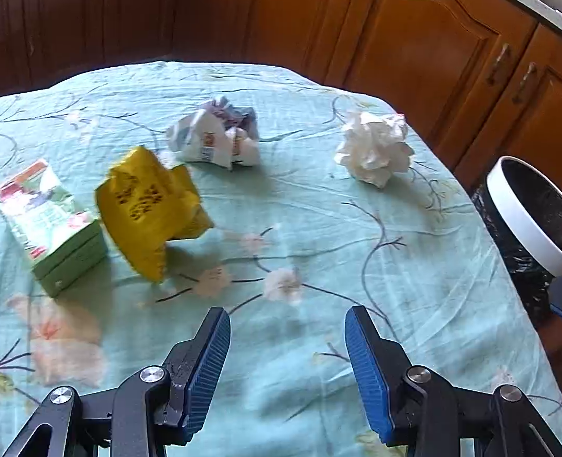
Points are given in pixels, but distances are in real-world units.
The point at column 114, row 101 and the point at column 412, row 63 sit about 68.9 cm from each other.
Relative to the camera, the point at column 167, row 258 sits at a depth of 18.6 cm.
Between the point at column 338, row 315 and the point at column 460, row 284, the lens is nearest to the point at column 338, row 315.
